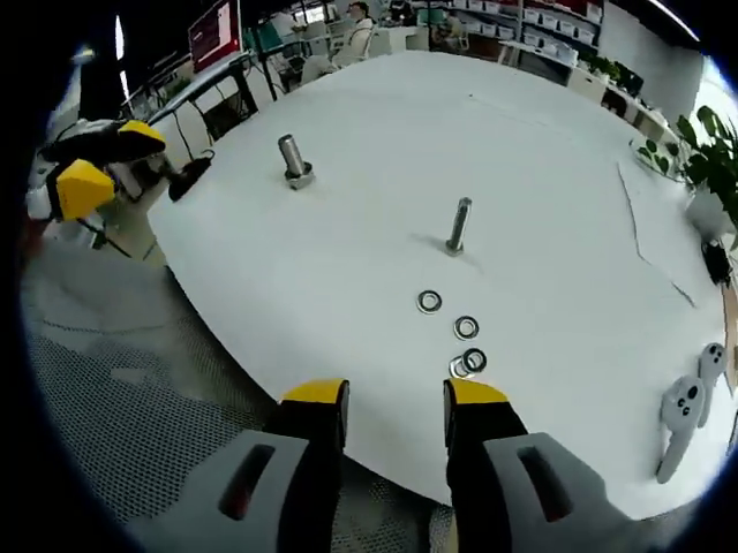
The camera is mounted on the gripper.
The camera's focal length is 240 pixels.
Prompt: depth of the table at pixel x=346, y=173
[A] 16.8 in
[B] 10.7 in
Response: B

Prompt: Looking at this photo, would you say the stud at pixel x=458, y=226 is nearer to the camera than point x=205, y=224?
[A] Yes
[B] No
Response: A

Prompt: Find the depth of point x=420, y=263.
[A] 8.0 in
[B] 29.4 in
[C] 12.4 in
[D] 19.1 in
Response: A

